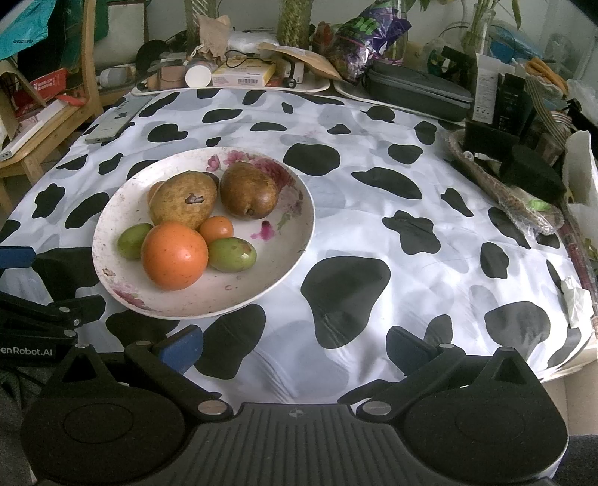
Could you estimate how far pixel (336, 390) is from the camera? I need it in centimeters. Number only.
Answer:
17.6
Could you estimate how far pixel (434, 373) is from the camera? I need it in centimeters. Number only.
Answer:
6.9
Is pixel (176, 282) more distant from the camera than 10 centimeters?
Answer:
yes
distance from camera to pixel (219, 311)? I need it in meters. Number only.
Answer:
0.173
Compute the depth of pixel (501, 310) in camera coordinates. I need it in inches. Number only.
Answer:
8.6
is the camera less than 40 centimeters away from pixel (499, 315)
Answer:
yes
